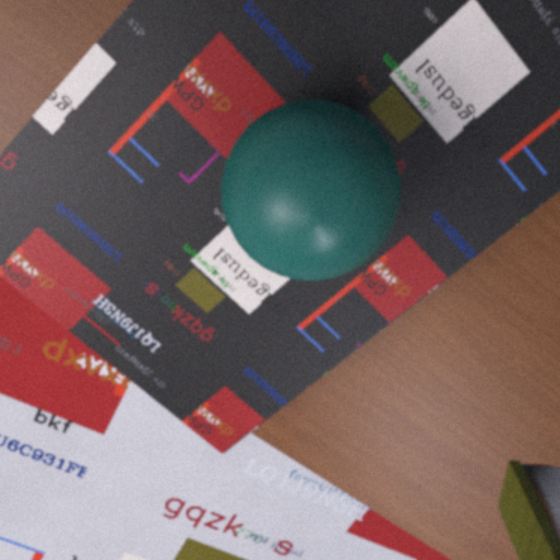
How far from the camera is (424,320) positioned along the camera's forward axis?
288mm

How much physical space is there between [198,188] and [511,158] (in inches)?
4.44

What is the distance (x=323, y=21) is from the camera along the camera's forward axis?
20.5 centimetres

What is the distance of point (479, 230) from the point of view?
236 mm

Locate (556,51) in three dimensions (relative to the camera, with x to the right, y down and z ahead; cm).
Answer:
(9.2, -7.6, 20.9)

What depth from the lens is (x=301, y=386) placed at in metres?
0.27

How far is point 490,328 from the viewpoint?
0.29 metres

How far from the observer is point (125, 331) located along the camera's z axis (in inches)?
9.99

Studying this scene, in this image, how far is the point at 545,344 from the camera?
293 mm

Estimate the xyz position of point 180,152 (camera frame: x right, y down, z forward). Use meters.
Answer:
(-0.036, -0.046, 0.223)

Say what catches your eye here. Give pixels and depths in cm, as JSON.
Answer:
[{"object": "book", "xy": [267, 24], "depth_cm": 20.6}, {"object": "ball", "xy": [311, 189], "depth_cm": 17.2}]

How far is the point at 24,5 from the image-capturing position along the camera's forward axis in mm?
232
